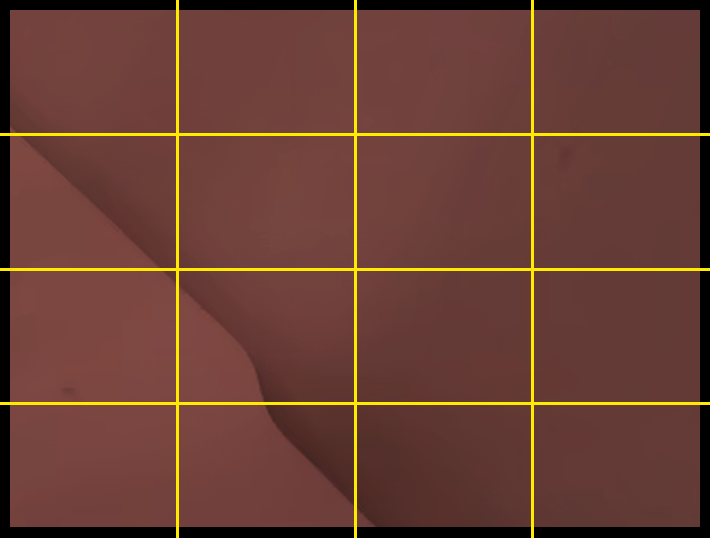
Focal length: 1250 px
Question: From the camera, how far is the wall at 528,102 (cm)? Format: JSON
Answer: {"answer_cm": 45.3}

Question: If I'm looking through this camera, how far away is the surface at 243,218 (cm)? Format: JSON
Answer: {"answer_cm": 55.2}

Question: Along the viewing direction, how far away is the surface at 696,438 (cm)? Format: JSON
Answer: {"answer_cm": 44.1}

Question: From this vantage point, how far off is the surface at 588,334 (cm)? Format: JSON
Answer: {"answer_cm": 45.8}

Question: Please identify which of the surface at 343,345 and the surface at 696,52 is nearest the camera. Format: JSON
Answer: {"answer": "surface at 696,52"}

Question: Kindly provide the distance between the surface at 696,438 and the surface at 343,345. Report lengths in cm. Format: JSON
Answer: {"answer_cm": 15.1}

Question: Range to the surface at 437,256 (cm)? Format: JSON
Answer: {"answer_cm": 49.2}

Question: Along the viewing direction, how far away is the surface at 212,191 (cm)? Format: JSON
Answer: {"answer_cm": 56.1}

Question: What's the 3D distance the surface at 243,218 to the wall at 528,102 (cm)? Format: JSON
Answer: {"answer_cm": 15.3}

